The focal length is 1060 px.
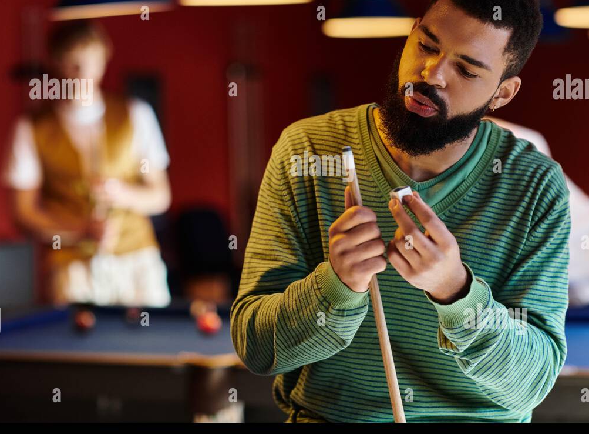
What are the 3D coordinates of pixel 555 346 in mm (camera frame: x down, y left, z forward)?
(193, -388, 1566)

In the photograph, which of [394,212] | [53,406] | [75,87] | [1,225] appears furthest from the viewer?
[1,225]

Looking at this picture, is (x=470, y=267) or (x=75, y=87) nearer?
(x=470, y=267)

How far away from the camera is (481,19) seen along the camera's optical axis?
4.90ft

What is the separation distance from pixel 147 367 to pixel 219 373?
21 cm

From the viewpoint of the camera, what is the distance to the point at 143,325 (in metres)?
3.53

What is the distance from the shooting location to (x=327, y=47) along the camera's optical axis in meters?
8.40

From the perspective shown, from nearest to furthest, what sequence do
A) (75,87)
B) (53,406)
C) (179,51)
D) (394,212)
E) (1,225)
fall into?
(394,212)
(53,406)
(75,87)
(1,225)
(179,51)

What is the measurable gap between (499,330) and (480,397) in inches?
8.4

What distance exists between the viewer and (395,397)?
1.53 m

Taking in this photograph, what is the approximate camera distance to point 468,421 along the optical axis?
1.61 metres

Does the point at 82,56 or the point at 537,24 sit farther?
the point at 82,56

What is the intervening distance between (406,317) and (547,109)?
709 cm

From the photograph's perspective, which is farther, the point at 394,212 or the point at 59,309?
the point at 59,309

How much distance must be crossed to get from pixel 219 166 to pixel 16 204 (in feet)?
11.3

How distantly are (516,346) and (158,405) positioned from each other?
2.12 metres

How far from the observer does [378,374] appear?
1.61 meters

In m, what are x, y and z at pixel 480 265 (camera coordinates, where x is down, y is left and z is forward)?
(0.07, -0.28, 1.59)

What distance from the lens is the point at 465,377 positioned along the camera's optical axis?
1580mm

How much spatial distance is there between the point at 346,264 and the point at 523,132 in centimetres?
237

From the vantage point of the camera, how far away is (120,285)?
4.31m

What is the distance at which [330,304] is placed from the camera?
145 cm

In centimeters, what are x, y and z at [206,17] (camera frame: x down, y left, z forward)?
(-140, 62, 740)
